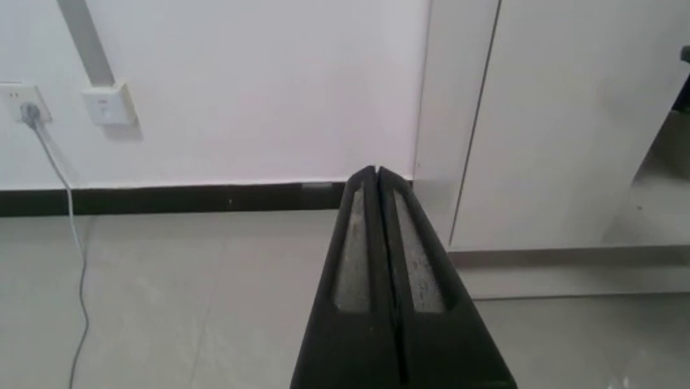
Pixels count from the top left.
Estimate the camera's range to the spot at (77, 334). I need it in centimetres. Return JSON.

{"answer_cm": 62.1}

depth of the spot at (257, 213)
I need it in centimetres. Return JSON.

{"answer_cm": 80.8}

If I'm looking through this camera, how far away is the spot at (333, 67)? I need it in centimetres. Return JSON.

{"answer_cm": 65.9}

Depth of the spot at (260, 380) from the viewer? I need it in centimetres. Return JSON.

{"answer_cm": 57.8}

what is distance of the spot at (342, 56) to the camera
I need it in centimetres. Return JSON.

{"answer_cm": 65.0}

